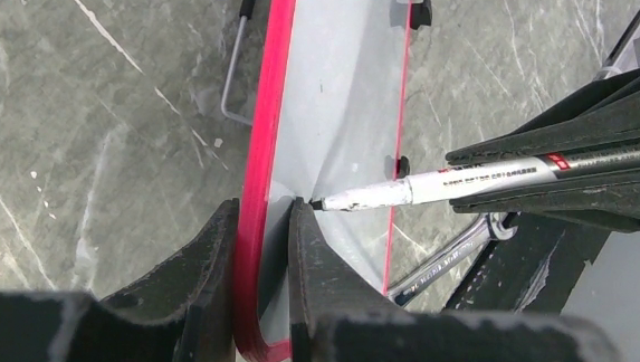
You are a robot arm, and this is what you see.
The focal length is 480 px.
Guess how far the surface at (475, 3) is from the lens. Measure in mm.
About 513 mm from the camera.
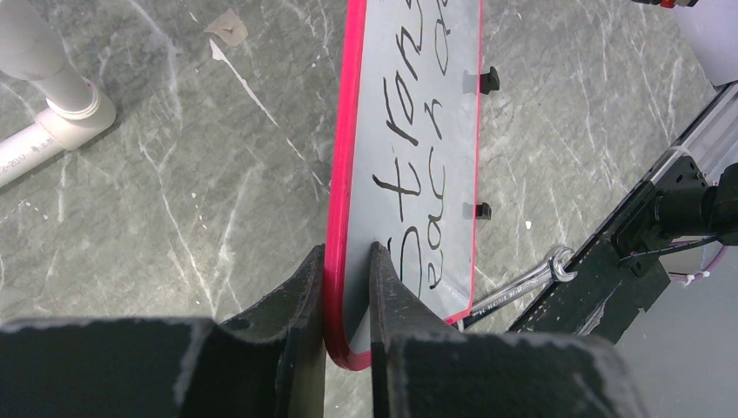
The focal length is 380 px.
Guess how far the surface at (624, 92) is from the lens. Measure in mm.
About 522 mm from the camera.
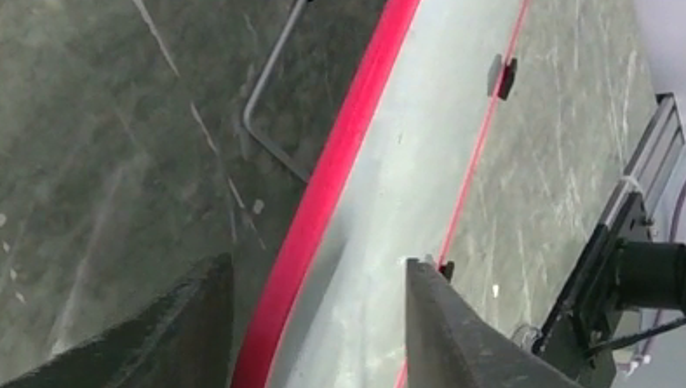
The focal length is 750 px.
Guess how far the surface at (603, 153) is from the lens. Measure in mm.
About 726 mm from the camera.
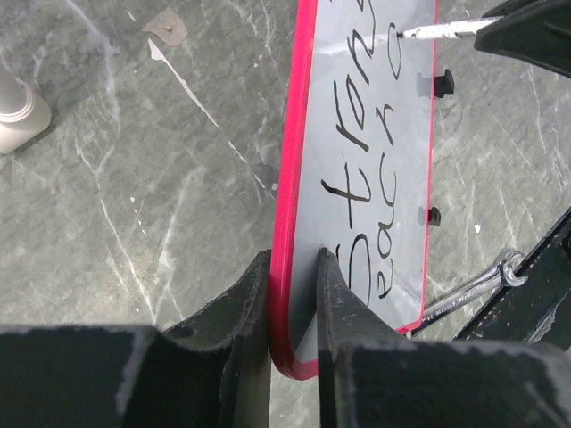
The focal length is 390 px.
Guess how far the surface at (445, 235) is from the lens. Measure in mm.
About 421 mm from the camera.
